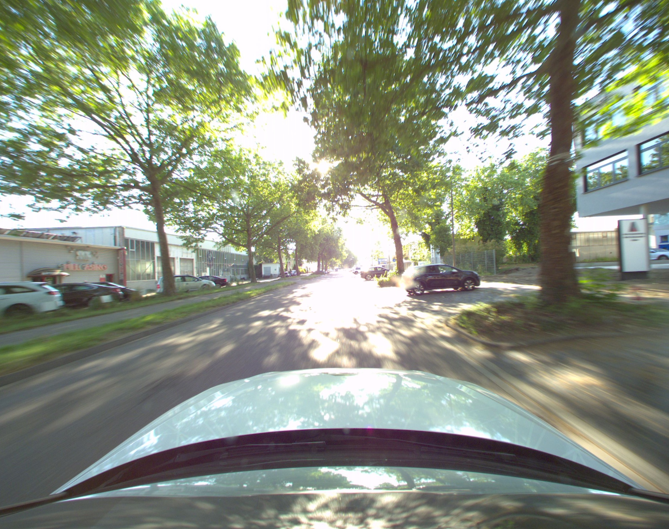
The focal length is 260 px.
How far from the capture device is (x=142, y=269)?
33.1m

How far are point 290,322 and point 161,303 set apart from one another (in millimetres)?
8584

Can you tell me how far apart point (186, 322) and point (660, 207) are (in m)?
27.4

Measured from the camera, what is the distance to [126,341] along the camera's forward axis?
20.6 ft

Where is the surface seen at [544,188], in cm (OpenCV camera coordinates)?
(453, -161, 563)

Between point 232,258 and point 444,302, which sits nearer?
point 444,302

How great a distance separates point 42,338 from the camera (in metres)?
5.64

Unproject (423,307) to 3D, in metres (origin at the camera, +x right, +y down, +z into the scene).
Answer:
(3.14, 1.50, 9.22)

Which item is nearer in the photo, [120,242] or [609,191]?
[609,191]

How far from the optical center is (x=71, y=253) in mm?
24572

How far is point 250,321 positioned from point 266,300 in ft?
20.2

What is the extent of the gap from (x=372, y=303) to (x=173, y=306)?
7.93 m

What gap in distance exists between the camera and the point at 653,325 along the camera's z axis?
463 cm

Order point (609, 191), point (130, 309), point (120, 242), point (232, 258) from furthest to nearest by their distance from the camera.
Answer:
1. point (232, 258)
2. point (120, 242)
3. point (609, 191)
4. point (130, 309)

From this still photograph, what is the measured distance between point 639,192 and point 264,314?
73.1ft

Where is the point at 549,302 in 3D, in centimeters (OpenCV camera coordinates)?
(464, 81, 559)

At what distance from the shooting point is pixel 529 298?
228 inches

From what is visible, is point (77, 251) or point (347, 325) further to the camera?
point (77, 251)

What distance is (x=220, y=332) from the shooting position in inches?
256

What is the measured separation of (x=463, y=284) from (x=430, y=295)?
80.8 inches

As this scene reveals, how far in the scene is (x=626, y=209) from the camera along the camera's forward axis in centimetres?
1705

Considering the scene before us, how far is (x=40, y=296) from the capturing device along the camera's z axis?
9.99 meters

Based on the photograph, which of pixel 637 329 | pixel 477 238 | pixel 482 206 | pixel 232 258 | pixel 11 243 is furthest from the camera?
pixel 232 258
